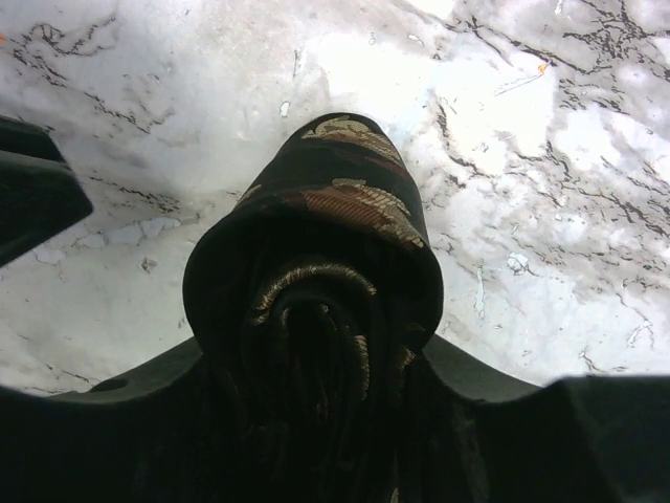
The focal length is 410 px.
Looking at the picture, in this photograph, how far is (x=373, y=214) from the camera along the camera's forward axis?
82 millimetres

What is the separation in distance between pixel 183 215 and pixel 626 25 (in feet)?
0.52

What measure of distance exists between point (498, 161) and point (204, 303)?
4.25 inches

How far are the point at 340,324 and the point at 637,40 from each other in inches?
5.32

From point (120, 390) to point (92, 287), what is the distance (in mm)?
101

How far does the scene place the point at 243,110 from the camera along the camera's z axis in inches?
5.35

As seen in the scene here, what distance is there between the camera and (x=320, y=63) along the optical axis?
13.2 cm

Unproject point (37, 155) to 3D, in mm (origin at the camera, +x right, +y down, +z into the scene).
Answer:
(-74, -24, 100)

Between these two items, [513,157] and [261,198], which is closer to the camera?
[261,198]

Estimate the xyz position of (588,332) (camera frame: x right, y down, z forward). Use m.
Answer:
(0.098, 0.031, 0.160)

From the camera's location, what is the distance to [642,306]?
0.515 ft

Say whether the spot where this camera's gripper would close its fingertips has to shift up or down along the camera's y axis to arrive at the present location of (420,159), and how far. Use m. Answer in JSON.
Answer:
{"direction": "up", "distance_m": 0.052}

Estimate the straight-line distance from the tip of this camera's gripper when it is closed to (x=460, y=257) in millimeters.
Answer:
54

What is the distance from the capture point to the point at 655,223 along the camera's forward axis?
5.83 inches

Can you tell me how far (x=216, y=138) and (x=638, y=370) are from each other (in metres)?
0.19

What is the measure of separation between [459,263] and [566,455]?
121 millimetres

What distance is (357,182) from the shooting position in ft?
0.30

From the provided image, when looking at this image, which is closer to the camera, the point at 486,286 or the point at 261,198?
the point at 261,198

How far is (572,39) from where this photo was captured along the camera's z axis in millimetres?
131

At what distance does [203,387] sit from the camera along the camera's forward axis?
0.08 m

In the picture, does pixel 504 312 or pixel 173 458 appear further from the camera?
pixel 504 312

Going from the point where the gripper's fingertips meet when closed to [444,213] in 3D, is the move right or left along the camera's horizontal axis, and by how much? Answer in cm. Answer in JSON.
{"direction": "right", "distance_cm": 4.4}

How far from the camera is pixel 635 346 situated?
6.36 inches

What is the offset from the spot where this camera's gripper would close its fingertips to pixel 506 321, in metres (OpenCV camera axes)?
(0.071, 0.006, 0.009)

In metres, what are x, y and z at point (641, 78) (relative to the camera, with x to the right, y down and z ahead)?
(0.101, -0.059, 0.135)
